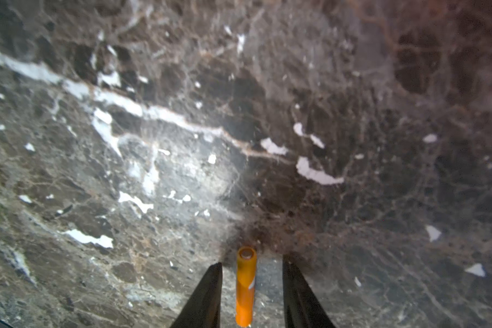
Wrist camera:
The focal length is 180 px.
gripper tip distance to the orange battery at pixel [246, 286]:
0.6 cm
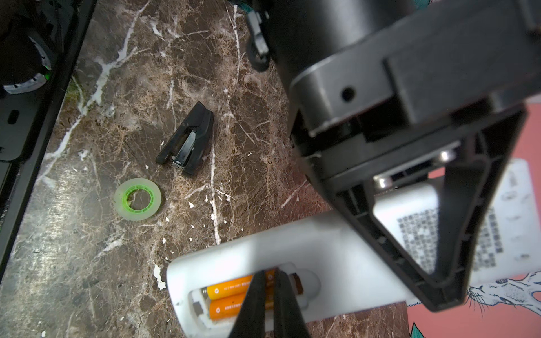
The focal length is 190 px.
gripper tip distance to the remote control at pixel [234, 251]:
2.2 cm
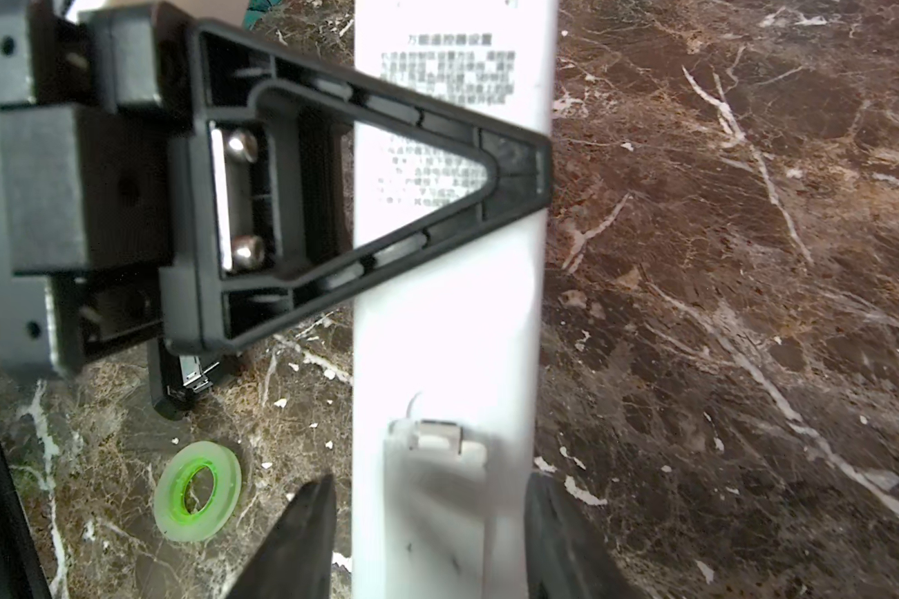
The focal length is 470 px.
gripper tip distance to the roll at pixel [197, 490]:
26.1 cm
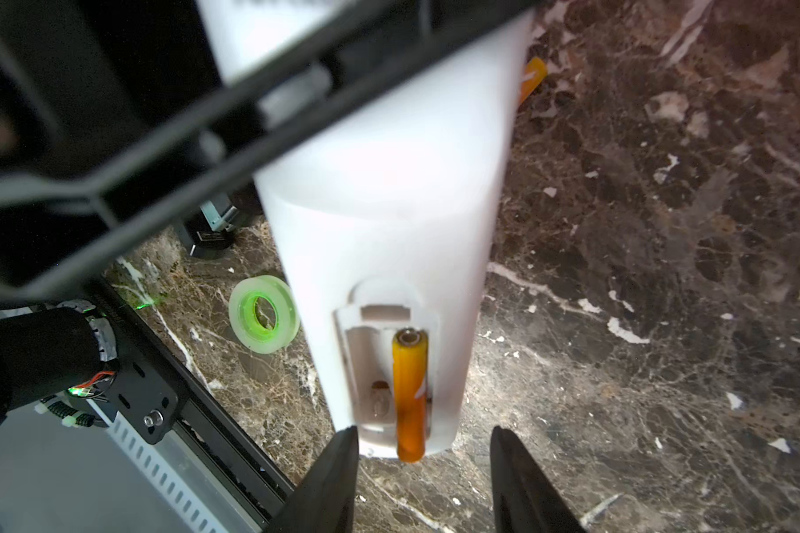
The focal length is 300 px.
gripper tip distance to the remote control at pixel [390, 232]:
6.9 cm
